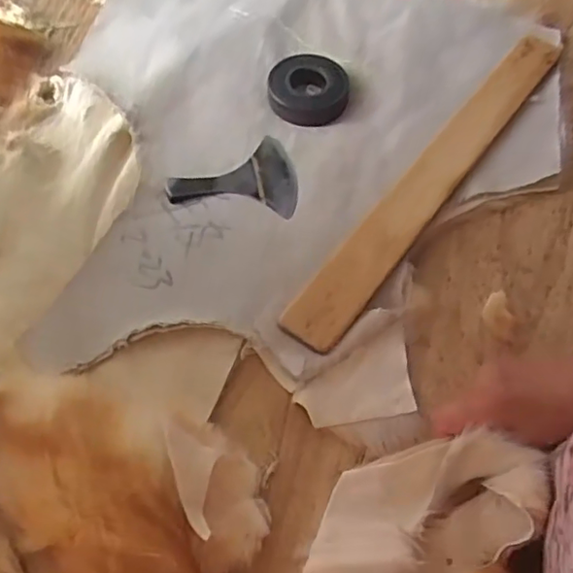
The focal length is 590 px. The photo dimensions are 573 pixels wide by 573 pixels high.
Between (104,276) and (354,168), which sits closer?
(104,276)

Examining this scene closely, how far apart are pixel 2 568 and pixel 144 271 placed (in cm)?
26.0

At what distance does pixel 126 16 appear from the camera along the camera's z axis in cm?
72.8

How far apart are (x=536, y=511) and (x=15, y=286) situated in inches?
17.98

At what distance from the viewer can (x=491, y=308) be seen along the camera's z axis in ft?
1.804

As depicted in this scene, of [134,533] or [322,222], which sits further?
[322,222]

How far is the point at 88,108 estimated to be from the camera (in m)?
0.630

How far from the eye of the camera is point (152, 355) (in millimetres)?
492

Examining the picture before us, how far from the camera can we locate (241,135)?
642mm

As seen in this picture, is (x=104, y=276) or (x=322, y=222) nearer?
(x=104, y=276)

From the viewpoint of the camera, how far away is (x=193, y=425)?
449 mm

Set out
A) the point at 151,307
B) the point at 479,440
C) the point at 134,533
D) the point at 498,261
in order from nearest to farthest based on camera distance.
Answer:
the point at 134,533
the point at 479,440
the point at 151,307
the point at 498,261

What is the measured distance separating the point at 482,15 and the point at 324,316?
1.572ft

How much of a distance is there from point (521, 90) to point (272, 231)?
0.338 m

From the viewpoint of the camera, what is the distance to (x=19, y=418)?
1.369 ft

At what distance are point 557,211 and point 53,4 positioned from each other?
629mm

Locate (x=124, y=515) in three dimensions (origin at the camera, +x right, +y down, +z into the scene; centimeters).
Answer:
(-11.0, 15.6, 39.5)

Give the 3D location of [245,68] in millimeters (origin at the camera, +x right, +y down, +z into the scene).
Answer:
(-47, -247, 695)

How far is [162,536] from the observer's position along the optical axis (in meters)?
0.395

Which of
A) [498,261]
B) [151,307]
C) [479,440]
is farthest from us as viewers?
[498,261]

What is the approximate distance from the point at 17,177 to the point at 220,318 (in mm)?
246

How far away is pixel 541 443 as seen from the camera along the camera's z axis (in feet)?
1.416

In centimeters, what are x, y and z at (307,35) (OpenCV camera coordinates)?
(2.4, -28.4, 69.6)
